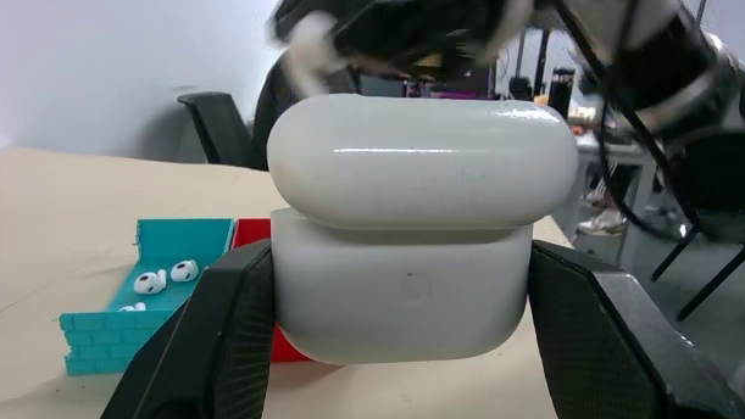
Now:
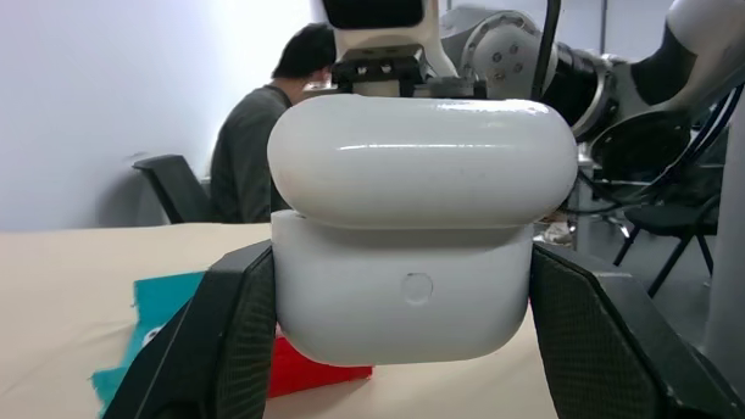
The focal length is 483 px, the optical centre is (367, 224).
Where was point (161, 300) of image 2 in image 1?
[165, 242]
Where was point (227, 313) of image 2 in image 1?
on the gripper
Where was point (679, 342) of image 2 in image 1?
on the gripper
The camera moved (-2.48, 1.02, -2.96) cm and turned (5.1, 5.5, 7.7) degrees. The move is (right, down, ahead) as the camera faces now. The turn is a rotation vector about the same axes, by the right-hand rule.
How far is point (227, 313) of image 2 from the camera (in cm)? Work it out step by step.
In image 1: it moves with the camera, so can't triangulate
Depth by eye ≈ 7.0 cm
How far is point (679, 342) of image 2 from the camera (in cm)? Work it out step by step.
In image 1: it moves with the camera, so can't triangulate
Depth by eye ≈ 6.3 cm
